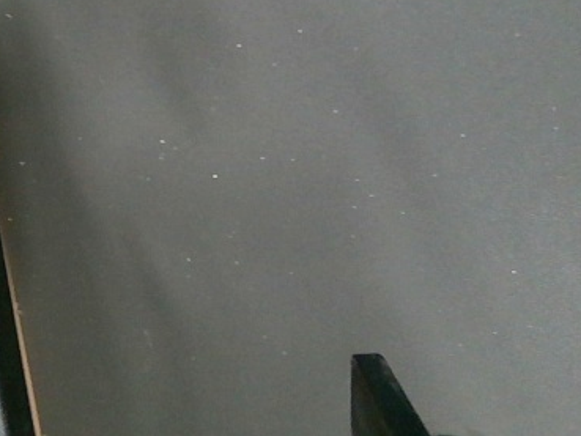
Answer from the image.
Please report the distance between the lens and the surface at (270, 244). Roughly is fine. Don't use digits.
Eleven inches.
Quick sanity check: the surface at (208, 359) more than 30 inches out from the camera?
No.
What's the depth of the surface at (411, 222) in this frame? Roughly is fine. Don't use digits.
Eleven inches.
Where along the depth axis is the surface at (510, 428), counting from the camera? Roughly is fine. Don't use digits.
Twelve inches.
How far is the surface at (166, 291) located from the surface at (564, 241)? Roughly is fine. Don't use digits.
Seven inches.
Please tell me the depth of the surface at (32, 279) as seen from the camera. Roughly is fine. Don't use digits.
Twelve inches.
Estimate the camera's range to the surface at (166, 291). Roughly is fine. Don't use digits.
Twelve inches.
